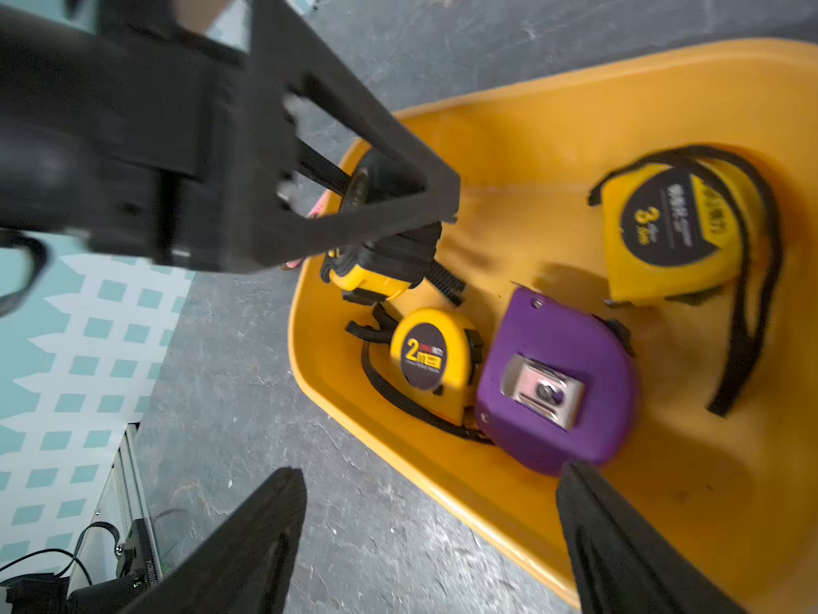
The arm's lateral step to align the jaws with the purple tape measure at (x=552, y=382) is 0.051 m to the right.
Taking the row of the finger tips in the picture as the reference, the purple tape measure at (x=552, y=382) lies above it.
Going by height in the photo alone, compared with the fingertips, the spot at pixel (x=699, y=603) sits lower.
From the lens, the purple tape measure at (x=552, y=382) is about 0.148 m away.
